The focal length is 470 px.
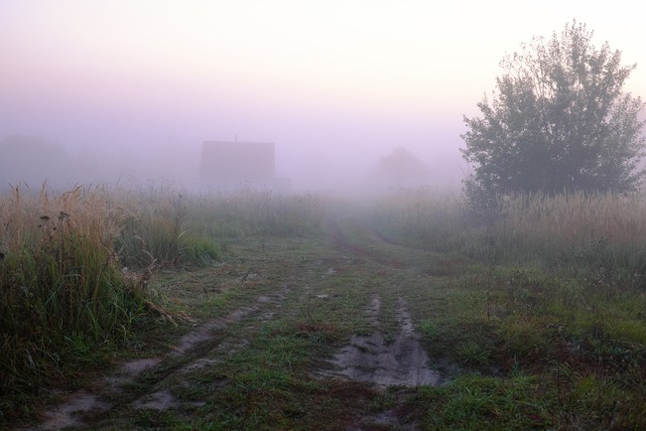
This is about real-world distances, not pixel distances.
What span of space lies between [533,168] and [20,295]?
1471 cm

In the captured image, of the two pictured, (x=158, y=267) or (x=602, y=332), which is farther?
(x=158, y=267)

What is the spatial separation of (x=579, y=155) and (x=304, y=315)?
40.4 feet

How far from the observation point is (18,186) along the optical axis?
209 inches

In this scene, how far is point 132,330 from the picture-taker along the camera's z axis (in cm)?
490

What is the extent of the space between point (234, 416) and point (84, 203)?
160 inches

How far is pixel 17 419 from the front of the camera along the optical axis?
3065 mm

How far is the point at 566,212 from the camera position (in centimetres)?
1079

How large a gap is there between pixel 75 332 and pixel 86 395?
3.29 feet

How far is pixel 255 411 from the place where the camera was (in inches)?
127

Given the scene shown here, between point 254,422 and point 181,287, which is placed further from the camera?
point 181,287

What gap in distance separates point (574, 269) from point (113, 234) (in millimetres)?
7374

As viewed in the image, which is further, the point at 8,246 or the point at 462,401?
the point at 8,246

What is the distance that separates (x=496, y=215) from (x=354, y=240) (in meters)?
4.57

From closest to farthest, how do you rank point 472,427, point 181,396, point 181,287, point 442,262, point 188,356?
1. point 472,427
2. point 181,396
3. point 188,356
4. point 181,287
5. point 442,262

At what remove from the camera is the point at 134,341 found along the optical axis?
15.3ft

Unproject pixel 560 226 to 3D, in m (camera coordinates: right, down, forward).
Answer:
(5.30, 0.26, 10.41)

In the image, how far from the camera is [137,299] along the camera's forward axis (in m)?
5.28

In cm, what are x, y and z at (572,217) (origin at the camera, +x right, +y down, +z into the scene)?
(554, 6, 1035)

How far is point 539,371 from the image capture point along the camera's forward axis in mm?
3989

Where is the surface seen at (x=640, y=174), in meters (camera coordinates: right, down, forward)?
(9.78, -1.26, 14.35)

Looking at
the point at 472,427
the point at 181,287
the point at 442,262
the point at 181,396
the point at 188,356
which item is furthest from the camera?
the point at 442,262

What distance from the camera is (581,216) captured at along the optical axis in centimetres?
1021
